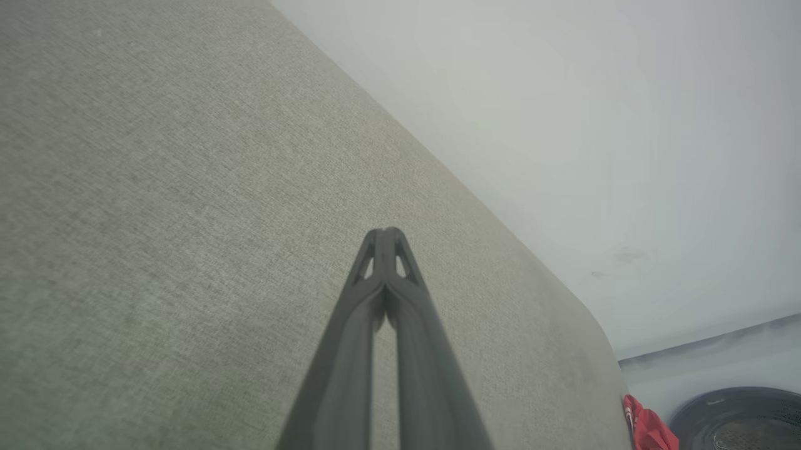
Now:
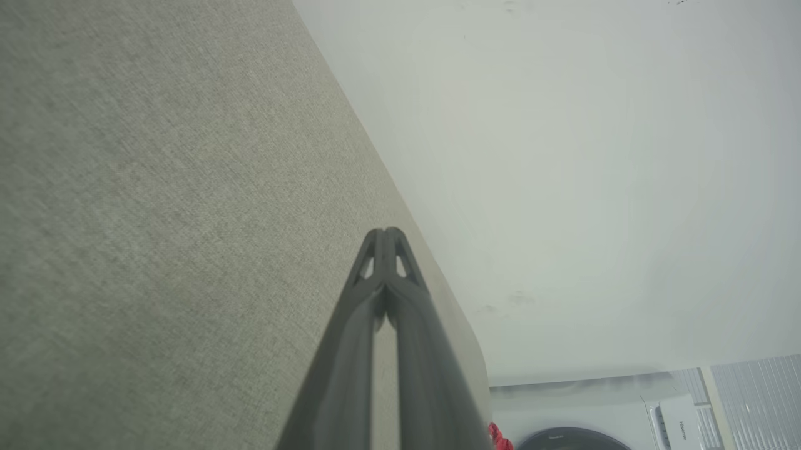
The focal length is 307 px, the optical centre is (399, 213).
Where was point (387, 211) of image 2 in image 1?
[445, 198]
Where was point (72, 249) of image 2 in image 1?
[176, 283]
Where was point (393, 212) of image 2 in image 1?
[453, 198]
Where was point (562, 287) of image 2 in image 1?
[676, 230]
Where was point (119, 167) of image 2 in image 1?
[196, 213]
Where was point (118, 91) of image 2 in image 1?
[181, 154]
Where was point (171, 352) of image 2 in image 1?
[271, 355]
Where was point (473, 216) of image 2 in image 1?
[545, 180]
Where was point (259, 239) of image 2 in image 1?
[325, 247]
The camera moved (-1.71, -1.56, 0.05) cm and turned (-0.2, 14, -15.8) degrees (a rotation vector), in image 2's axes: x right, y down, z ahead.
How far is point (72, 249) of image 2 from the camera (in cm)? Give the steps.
Match in image 1: (176, 283)
Lens distortion: too large to triangulate
Depth by eye ≈ 11.4 cm
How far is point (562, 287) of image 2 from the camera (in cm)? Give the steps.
Match in image 1: (676, 230)
Lens distortion: too large to triangulate
Depth by eye ≈ 85.6 cm
